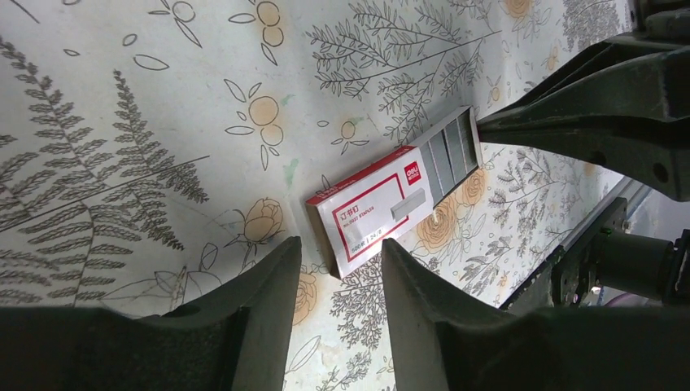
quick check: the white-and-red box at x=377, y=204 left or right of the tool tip Right.
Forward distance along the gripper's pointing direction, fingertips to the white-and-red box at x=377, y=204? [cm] 2.3 cm.
